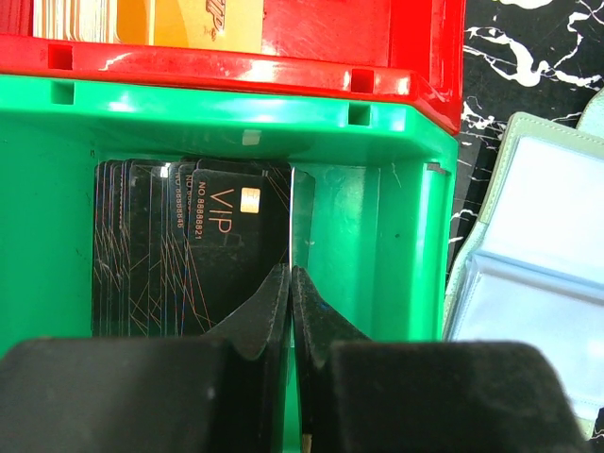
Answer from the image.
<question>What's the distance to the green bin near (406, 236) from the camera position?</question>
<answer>It's 16.0 centimetres away.</answer>
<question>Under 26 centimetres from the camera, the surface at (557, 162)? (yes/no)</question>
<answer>yes</answer>
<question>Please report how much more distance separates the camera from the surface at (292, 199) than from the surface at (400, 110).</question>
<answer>It's 6.1 centimetres deeper.</answer>
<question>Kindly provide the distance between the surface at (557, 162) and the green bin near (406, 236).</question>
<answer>About 9.4 centimetres.</answer>
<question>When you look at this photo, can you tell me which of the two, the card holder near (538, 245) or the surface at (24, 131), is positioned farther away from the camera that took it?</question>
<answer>The card holder near (538, 245) is the farther one.</answer>
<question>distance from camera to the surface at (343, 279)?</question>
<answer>It's roughly 19.6 centimetres from the lens.</answer>
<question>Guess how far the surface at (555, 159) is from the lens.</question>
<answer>18.3 centimetres or so.</answer>
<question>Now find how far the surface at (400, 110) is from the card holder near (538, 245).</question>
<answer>approx 13.0 centimetres</answer>
